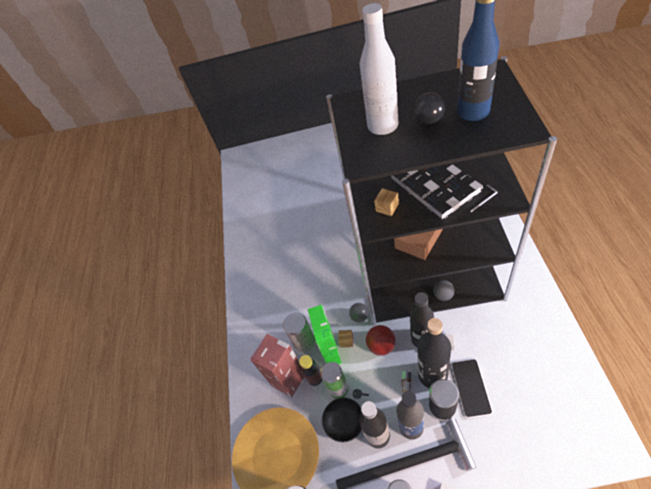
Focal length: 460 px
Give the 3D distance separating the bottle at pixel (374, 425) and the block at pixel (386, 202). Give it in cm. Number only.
48.0

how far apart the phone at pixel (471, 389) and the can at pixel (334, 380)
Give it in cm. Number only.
34.9

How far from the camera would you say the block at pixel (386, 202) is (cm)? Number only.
99.4

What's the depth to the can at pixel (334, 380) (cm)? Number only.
110.0

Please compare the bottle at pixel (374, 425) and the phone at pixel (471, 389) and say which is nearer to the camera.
bottle

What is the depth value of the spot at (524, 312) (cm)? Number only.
125.3

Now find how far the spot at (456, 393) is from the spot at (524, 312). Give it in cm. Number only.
35.5

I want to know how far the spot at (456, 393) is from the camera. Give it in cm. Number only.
104.5

